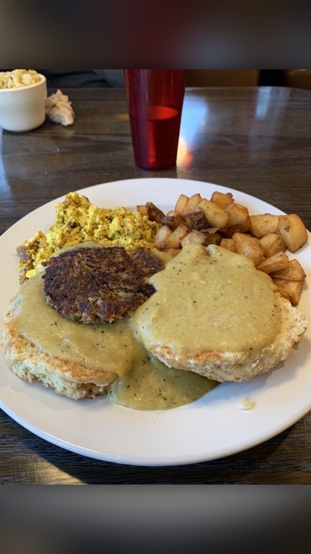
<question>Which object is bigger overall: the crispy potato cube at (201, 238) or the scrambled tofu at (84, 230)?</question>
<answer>the scrambled tofu</answer>
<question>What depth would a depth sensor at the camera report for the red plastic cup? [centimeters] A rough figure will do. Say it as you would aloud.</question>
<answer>sixty-eight centimetres</answer>
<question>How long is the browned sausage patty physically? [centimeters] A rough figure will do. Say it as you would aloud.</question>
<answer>ten centimetres</answer>
